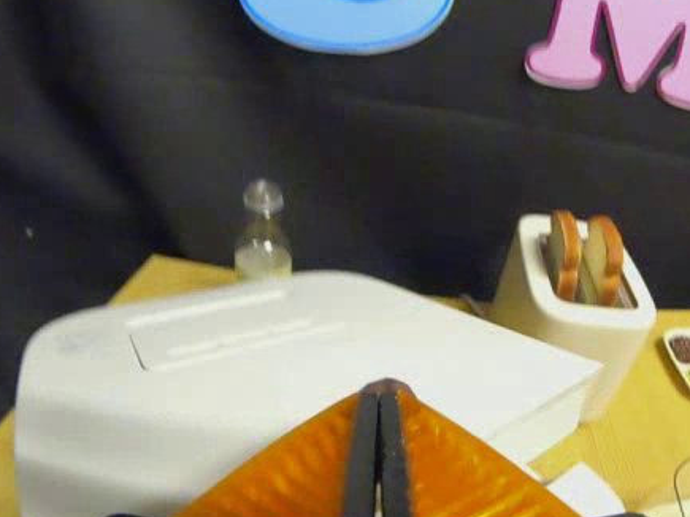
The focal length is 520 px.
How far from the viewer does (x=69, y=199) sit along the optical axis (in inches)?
25.97

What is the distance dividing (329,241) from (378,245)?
6.8 cm

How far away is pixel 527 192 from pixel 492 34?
9.77 inches

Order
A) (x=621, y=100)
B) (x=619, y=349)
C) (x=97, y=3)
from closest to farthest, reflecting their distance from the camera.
(x=619, y=349)
(x=97, y=3)
(x=621, y=100)

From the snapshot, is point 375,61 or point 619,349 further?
point 375,61

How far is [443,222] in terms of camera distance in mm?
681

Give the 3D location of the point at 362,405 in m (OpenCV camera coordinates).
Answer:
(0.004, 0.046, 0.134)

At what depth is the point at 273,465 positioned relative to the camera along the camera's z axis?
4.32 inches

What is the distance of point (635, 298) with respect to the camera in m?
0.422

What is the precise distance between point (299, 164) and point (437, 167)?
17.9 cm

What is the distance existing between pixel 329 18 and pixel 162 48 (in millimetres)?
215

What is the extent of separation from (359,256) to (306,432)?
22.99 inches

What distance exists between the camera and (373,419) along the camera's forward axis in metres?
0.127

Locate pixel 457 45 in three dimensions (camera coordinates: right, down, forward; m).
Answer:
(0.137, -0.293, 0.558)

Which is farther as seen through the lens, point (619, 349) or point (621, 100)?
point (621, 100)

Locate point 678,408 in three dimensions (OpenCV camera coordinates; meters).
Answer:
(0.378, 0.216, 0.479)

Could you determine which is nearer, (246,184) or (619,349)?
(619,349)

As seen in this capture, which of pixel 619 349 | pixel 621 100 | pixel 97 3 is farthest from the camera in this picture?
pixel 621 100

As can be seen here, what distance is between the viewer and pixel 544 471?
1.374ft

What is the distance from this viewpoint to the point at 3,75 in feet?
1.843

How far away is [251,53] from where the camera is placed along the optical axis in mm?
563

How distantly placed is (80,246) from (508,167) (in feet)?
2.081

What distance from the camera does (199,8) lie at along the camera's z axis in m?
0.534
